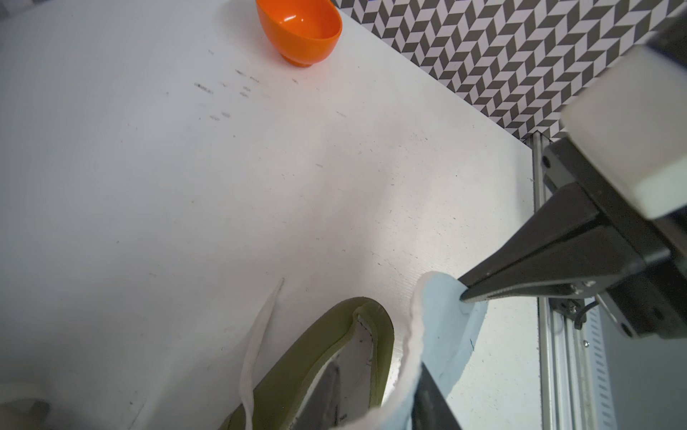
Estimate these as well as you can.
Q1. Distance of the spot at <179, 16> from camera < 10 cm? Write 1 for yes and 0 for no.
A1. 0

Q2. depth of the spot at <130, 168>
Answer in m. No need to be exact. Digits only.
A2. 0.23

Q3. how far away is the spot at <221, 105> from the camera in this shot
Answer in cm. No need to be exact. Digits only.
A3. 29

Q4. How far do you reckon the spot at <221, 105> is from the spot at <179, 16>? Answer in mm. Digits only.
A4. 139

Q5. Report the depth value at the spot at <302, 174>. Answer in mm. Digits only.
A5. 298

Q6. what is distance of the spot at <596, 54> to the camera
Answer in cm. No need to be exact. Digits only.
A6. 42

